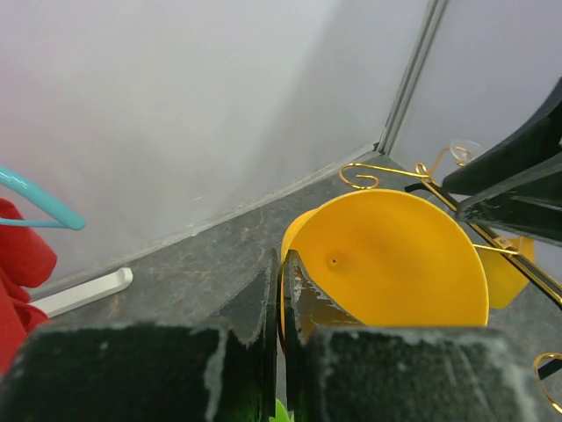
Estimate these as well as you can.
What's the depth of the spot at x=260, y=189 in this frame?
~76.8 cm.
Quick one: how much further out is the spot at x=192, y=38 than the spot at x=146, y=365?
~43.5 cm.
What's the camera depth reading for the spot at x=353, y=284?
~18.8 cm.
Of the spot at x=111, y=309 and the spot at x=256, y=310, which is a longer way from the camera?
The spot at x=111, y=309.
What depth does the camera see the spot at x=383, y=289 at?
~18.0 cm.
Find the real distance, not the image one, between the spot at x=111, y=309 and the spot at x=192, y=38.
~45.6 cm.
